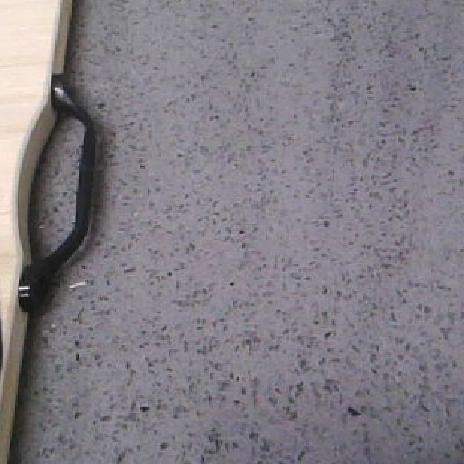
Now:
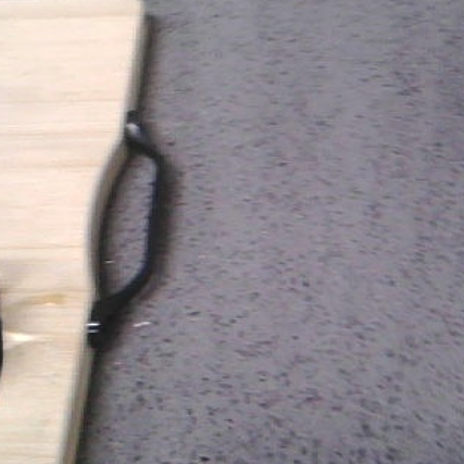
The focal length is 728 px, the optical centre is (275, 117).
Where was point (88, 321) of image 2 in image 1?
[19, 285]
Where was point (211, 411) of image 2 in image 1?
[150, 362]
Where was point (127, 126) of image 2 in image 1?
[54, 89]
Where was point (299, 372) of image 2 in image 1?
[236, 316]
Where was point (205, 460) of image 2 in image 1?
[145, 409]
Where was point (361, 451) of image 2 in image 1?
[299, 385]
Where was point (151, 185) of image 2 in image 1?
[82, 148]
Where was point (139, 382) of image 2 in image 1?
[76, 342]
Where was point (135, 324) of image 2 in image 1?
[70, 285]
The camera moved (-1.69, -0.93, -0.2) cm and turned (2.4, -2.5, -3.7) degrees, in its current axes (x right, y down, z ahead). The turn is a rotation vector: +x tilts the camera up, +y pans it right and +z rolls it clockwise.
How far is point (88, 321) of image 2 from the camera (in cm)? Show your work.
Same point in image 1: (19, 285)
Lens distortion: small
With the camera's turn undone = (19, 285) rotated by (-2.4, 2.5, 3.7) degrees = (41, 299)
Parallax in x = 41 - 88 = -47 px
Pixels from centre = 41 - 275 = -234 px
Depth = (focal length * move right - pixels from centre * move ahead) / parallax = (728 * (-1.69) - (-234) * (-0.2)) / (-47) = (-1230.32 - 46.8) / (-47) = -1277.12 / (-47) = 27.2 cm
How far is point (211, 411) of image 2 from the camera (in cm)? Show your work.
Same point in image 1: (150, 362)
Lens distortion: small
With the camera's turn undone = (150, 362) rotated by (-2.4, 2.5, 3.7) degrees = (164, 387)
Parallax in x = 164 - 211 = -47 px
Pixels from centre = 164 - 275 = -111 px
Depth = (focal length * move right - pixels from centre * move ahead) / parallax = (728 * (-1.69) - (-111) * (-0.2)) / (-47) = (-1230.32 - 22.2) / (-47) = -1252.52 / (-47) = 26.6 cm
